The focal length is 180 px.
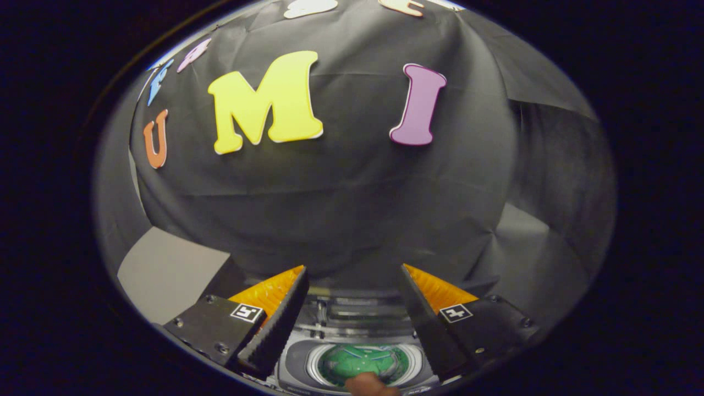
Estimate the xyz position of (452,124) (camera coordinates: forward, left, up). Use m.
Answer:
(0.428, -0.289, 0.267)

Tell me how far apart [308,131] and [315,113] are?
60 mm

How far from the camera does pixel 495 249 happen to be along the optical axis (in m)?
0.478

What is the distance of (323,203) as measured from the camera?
0.565m

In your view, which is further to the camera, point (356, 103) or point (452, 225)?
point (452, 225)

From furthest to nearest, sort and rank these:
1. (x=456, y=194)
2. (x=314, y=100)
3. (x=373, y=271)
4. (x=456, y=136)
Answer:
(x=373, y=271) → (x=456, y=194) → (x=456, y=136) → (x=314, y=100)

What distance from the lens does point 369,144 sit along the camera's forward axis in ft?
1.520

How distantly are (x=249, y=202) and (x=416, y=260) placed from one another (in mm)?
716

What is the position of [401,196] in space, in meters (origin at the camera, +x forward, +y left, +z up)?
(0.569, -0.144, 0.016)

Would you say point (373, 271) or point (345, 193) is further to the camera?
point (373, 271)

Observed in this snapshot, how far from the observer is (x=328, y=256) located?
0.698 metres

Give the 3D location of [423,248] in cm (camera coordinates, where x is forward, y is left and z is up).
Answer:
(66.1, -27.1, -22.3)

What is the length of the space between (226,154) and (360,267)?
737mm

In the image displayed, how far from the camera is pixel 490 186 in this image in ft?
1.497

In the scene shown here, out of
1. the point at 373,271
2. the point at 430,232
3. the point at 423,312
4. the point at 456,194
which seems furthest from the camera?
the point at 373,271

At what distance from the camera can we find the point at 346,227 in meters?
0.624

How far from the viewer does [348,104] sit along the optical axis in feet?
1.287

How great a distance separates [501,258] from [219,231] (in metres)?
1.164

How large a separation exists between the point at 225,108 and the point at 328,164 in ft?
1.304

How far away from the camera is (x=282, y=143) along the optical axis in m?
0.438

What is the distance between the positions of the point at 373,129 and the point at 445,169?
268 millimetres

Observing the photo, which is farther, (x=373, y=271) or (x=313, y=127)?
(x=373, y=271)

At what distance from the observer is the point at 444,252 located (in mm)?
619
